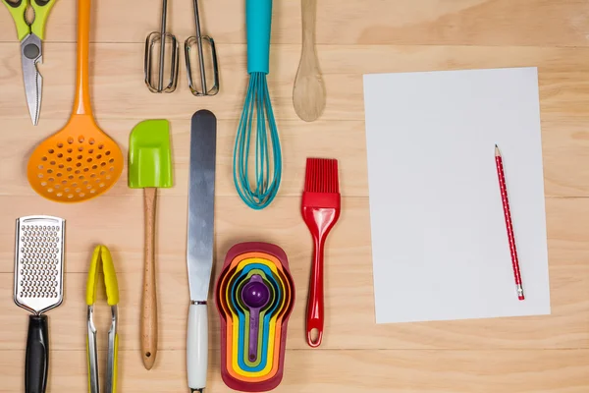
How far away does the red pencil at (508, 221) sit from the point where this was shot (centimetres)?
123.0

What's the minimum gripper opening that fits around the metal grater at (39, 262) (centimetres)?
5.6

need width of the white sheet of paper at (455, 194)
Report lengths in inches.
8.3

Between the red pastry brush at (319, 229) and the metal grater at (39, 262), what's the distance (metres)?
0.331

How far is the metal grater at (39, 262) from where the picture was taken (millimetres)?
1194

